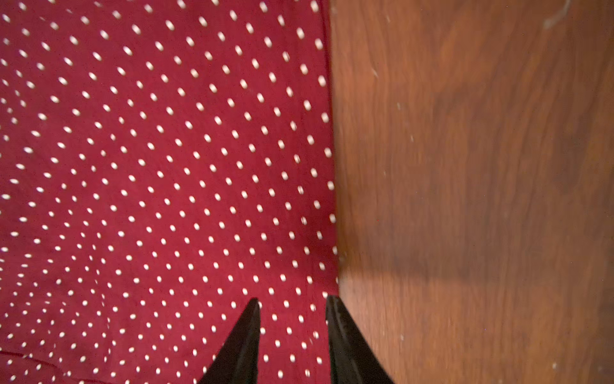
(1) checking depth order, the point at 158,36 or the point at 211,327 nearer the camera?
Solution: the point at 158,36
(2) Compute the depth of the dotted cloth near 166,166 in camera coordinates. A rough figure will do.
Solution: roughly 135 mm
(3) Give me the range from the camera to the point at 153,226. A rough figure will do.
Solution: roughly 142 mm
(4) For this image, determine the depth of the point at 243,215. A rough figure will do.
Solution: roughly 132 mm
